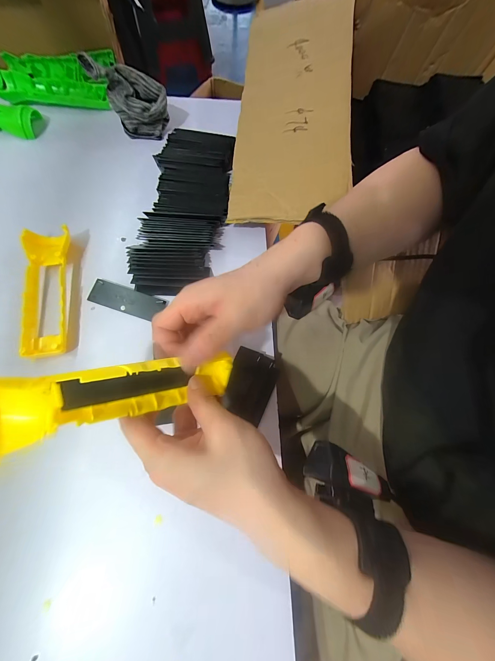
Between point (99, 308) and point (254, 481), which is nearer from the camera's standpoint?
point (254, 481)

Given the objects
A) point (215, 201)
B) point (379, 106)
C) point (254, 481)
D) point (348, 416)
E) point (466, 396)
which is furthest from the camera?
point (379, 106)

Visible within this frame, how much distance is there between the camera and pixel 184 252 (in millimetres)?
323

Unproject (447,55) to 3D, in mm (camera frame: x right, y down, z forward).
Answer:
(369, -506, 471)

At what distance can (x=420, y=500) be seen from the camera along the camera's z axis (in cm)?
22.5

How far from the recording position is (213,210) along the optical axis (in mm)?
335

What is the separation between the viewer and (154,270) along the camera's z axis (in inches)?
12.44

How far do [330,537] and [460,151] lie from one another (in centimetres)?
32.1

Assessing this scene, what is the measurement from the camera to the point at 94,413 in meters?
0.179

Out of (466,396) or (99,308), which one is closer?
(466,396)

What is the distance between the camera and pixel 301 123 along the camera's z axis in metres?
0.329

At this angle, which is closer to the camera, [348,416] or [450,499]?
[450,499]

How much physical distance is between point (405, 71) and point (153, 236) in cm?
58.8

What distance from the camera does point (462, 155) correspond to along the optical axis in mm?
220

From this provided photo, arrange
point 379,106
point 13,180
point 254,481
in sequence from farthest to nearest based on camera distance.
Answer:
point 379,106, point 13,180, point 254,481

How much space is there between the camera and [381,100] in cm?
48.6

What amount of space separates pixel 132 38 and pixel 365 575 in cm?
159.9

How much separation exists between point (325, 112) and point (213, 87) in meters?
0.606

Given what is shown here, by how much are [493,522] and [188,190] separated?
0.449 metres

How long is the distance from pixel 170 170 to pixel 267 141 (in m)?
0.136

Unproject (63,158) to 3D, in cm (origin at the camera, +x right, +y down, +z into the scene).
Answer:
(-27.4, -25.5, 38.0)

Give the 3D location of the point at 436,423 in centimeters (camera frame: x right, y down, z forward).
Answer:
(16.2, 7.9, 21.9)

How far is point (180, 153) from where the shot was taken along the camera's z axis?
36.5 cm
